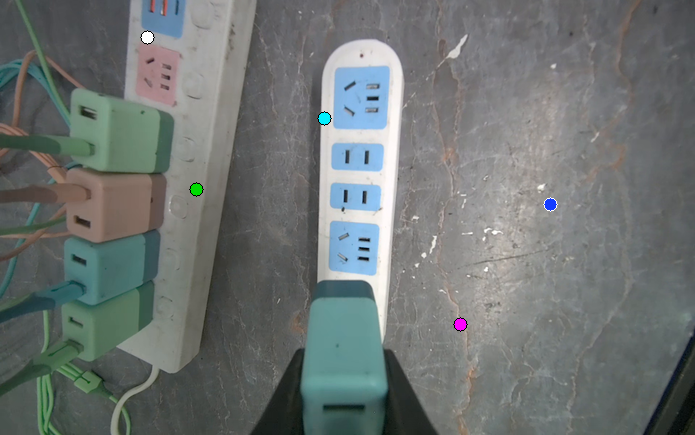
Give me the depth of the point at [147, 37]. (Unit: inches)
6.7
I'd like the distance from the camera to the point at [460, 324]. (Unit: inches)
7.5
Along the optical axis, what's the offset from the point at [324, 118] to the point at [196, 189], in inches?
1.0
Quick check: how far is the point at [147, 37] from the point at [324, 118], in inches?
5.5
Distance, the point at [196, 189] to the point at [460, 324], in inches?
8.9
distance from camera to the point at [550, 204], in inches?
6.5
